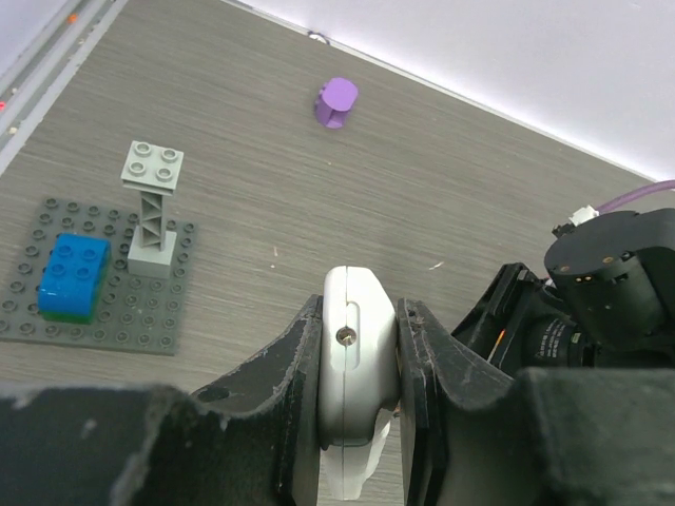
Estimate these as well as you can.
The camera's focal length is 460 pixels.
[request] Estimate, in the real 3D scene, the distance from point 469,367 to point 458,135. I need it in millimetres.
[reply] 630 mm
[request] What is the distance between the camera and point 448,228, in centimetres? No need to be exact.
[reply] 56 cm
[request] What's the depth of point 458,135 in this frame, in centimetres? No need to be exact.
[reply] 67 cm
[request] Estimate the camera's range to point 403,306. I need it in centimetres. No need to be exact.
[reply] 14 cm
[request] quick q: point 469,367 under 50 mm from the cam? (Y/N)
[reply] N
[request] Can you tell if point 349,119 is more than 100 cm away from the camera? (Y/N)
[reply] N
